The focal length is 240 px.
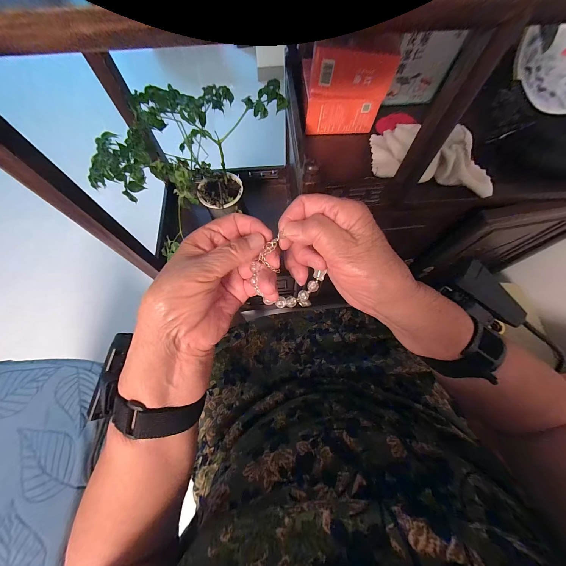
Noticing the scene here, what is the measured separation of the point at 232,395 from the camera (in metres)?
0.403

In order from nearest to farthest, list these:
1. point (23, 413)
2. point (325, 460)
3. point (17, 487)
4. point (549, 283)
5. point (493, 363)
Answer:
point (493, 363) → point (325, 460) → point (17, 487) → point (23, 413) → point (549, 283)

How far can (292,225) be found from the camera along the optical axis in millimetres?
182

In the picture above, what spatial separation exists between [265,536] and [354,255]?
0.194 meters

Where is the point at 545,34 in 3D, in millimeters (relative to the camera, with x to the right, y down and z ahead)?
(383, -362, 348)

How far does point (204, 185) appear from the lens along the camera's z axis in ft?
1.828

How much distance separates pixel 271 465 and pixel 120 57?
2.376 metres

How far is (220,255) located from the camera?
17.6 cm

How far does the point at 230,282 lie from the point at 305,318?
0.333 m

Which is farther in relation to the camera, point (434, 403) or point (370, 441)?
point (434, 403)

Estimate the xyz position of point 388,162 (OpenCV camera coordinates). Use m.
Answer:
(0.186, -0.212, 0.419)

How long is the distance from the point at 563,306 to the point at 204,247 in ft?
2.995

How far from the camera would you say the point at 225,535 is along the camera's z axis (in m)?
0.161

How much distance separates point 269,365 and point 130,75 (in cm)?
219.3

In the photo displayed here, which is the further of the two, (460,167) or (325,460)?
(460,167)

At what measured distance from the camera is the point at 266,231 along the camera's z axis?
0.193 m

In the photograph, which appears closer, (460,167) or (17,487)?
(460,167)

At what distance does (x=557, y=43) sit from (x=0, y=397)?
3.873 feet

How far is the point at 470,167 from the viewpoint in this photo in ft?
1.241

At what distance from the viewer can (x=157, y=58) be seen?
1642mm

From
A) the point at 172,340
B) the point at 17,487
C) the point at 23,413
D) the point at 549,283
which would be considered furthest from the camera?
the point at 549,283

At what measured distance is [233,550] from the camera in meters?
0.154

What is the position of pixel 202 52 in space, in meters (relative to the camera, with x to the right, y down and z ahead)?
(-0.563, -1.609, 1.669)
